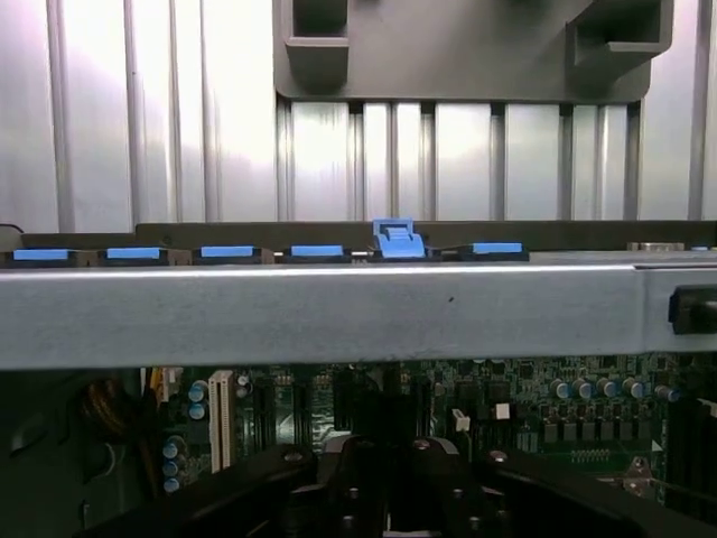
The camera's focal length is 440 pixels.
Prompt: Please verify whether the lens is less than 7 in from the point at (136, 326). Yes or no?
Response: Yes.

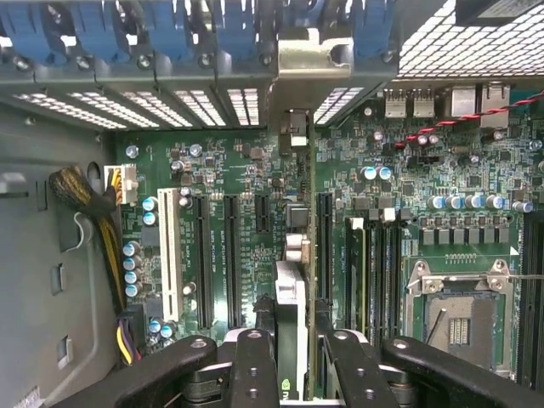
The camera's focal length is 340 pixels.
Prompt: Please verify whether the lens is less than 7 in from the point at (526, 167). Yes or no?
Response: No.

